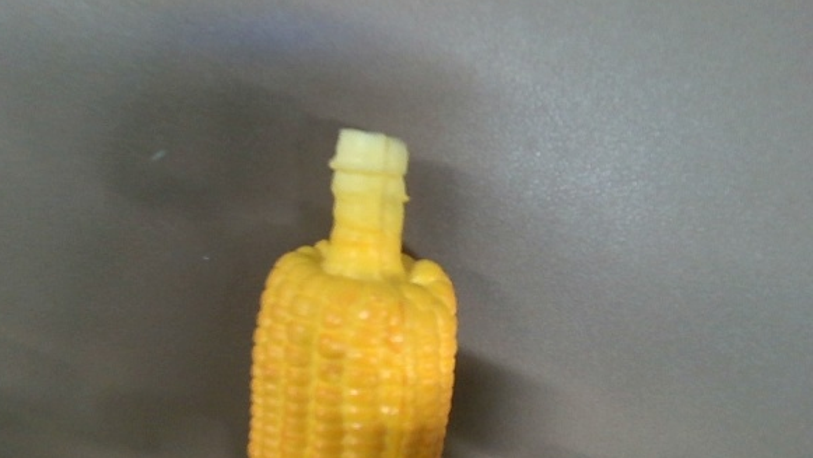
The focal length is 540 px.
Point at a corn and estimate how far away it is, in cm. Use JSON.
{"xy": [351, 385], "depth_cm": 12.0}
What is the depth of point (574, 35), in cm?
13.5
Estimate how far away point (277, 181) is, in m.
0.15
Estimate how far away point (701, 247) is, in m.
0.15
